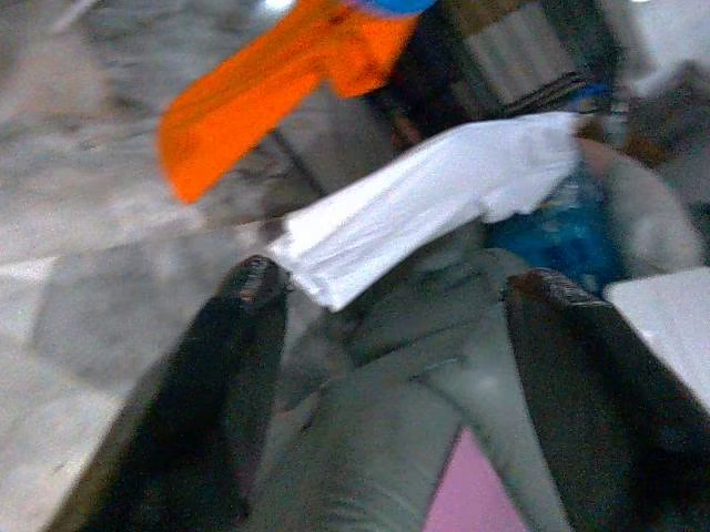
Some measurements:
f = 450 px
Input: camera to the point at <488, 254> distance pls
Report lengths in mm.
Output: 960
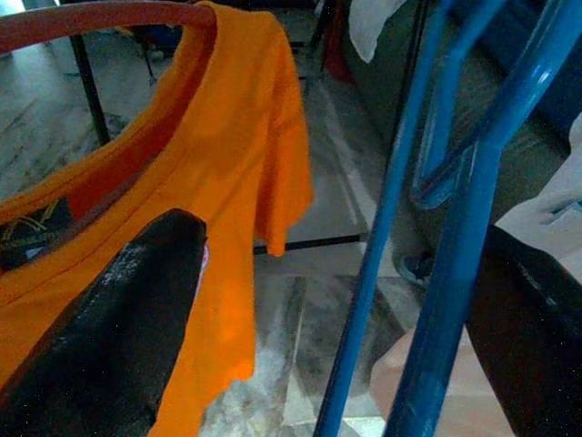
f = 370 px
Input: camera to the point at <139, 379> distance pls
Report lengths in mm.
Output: 66
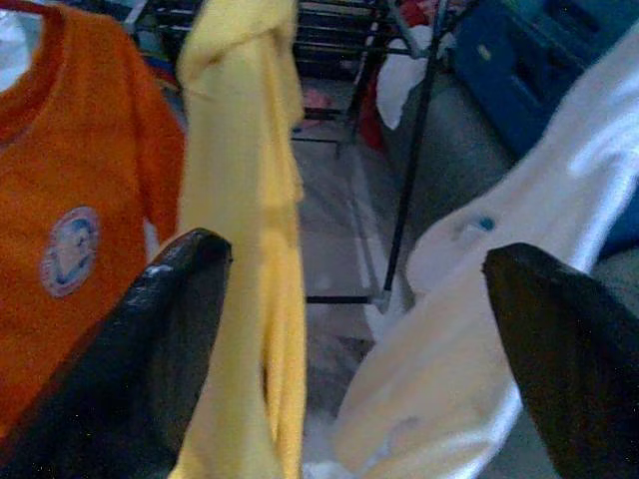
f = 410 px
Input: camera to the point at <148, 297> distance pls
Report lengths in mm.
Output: 67
